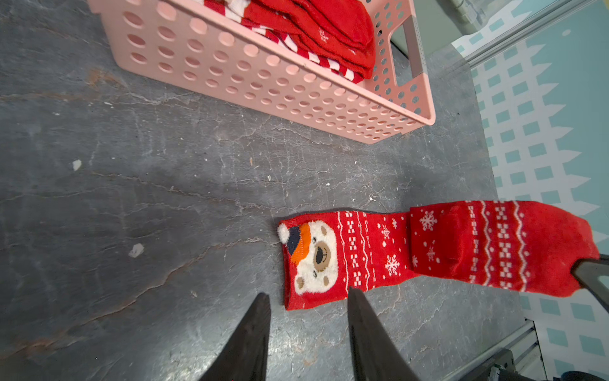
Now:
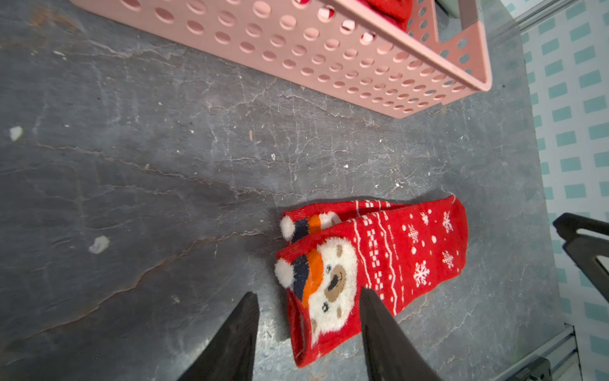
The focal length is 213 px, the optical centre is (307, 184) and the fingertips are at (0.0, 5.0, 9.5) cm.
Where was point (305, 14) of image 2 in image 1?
[294, 77]
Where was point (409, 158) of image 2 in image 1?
[380, 176]
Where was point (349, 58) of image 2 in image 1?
[327, 103]
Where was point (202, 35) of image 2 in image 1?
[216, 88]
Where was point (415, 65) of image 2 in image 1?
[376, 108]
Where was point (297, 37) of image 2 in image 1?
[289, 90]
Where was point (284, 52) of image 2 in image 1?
[278, 99]
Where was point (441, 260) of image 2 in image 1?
[409, 262]
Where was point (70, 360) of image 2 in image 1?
[114, 343]
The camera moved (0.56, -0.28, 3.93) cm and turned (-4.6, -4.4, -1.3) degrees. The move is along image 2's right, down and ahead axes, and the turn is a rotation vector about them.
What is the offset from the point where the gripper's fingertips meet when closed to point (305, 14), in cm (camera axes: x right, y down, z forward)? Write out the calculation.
Match in image 1: (294, 77)
Lens distortion: small
Without the rotation = (294, 77) rotated by (4.6, 4.4, 1.3) degrees = (313, 55)
Shift in y = 55 - 14 = 41 px
Pixels from centre = 55 - 184 = -129 px
Depth = (focal length · move down - pixels from centre · move ahead) / shift = (213 · (-0.28) - (-129) · 3.93) / 41 = (-59.64 - (-506.97)) / 41 = 447.33 / 41 = 10.9 cm
Right of the camera ≈ -0.1 cm
Down from the camera ≈ -8.1 cm
From the fingertips = (right, down, depth) - fingertips = (-0.1, -8.1, 10.9) - (0.0, 5.0, 9.5) = (-0.1, -13.1, 1.4) cm
If I closed now, would that point be between the fingertips? no
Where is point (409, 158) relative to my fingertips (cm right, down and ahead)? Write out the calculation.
Match in image 1: (380, 176)
Lens distortion: small
Without the rotation = (380, 176) rotated by (4.6, 4.4, 1.3) degrees = (400, 160)
Shift in x = 400 - 409 = -9 px, too small to triangulate
Estimated depth ≈ 24.7 cm
Right of the camera ≈ 11.8 cm
Down from the camera ≈ -2.8 cm
From the fingertips = (right, down, depth) - fingertips = (11.8, -2.8, 24.7) - (0.0, 5.0, 9.5) = (11.8, -7.8, 15.2) cm
If I closed now, would that point be between the fingertips? no
